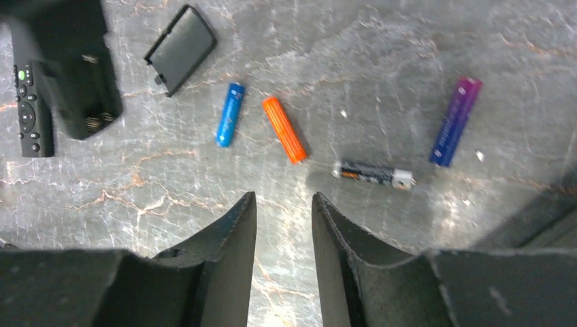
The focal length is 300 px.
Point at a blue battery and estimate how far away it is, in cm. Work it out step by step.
Pixel: (231, 109)
Endpoints: (221, 146), (238, 83)
Size in the image = √((238 − 221)² + (146 − 83)²) = 65 px
Physical size ≈ 4.3 cm
Depth = focal length × physical size ÷ size in the image = 300 × 4.3 ÷ 65 = 19.8 cm
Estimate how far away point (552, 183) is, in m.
0.133
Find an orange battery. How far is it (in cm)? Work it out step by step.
Pixel: (273, 108)
Endpoints: (267, 98), (300, 160)
Size in the image = √((300 − 267)² + (160 − 98)²) = 70 px
Physical size ≈ 4.3 cm
Depth = focal length × physical size ÷ size in the image = 300 × 4.3 ÷ 70 = 18.4 cm
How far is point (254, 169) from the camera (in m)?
0.197
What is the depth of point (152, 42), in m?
0.227
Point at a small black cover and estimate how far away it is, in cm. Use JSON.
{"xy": [185, 43], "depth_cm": 21.2}
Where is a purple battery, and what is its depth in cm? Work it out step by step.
Pixel: (469, 85)
Endpoints: (437, 163), (472, 78)
Size in the image = √((472 − 437)² + (163 − 78)²) = 92 px
Physical size ≈ 4.2 cm
Depth = focal length × physical size ÷ size in the image = 300 × 4.2 ÷ 92 = 13.7 cm
